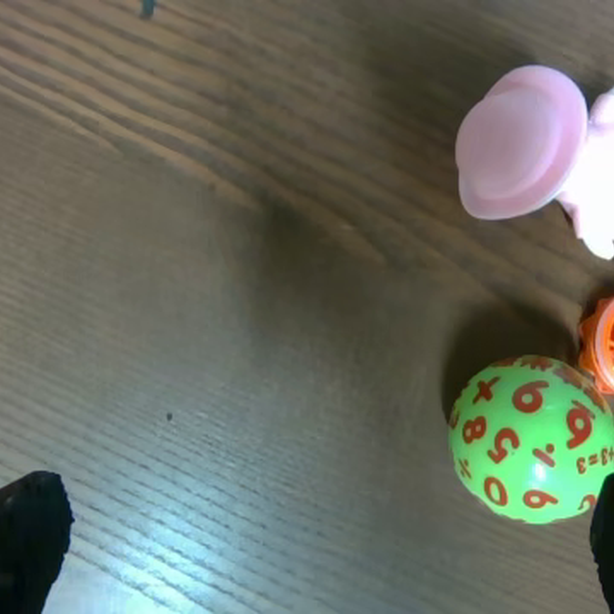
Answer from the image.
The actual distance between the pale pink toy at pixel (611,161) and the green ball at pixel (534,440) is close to 12.6 cm.
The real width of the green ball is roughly 6.1 cm.
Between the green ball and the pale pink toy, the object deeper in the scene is the pale pink toy.
